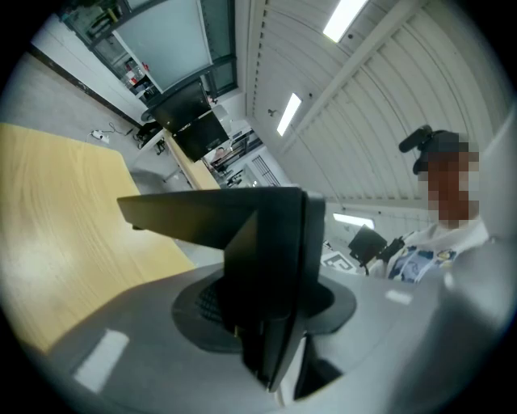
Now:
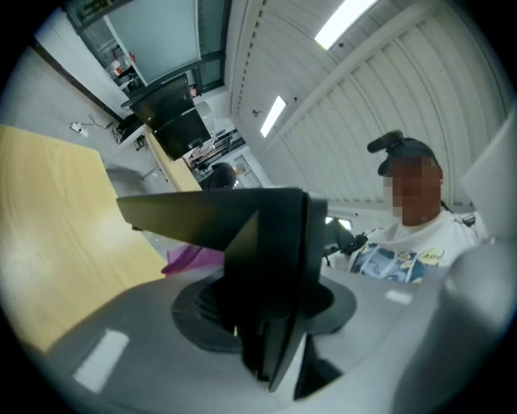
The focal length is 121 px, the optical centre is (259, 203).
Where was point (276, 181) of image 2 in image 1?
[294, 180]
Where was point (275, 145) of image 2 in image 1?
[292, 144]
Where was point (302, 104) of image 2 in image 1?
[318, 100]
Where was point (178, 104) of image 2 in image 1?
[194, 108]
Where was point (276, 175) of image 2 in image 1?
[294, 174]
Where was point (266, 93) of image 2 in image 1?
[281, 91]
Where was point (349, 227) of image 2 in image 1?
[372, 227]
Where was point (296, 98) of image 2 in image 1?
[311, 94]
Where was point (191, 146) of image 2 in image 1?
[209, 148]
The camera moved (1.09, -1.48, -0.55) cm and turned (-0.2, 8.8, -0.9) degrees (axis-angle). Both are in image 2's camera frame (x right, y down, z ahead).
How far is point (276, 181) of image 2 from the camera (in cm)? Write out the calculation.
Match in image 1: (294, 180)
Lens distortion: small
With the camera's turn undone = (294, 180) rotated by (0.2, -8.8, 0.9) degrees = (275, 181)
Disparity in x = 275 - 276 = -1 px, too small to triangulate
Depth ≈ 417.1 cm
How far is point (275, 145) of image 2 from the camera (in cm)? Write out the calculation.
Match in image 1: (292, 144)
Lens distortion: small
With the camera's turn undone = (292, 144) rotated by (0.2, -8.8, 0.9) degrees = (274, 146)
Disparity in x = 274 - 275 = -1 px, too small to triangulate
Depth ≈ 304.0 cm
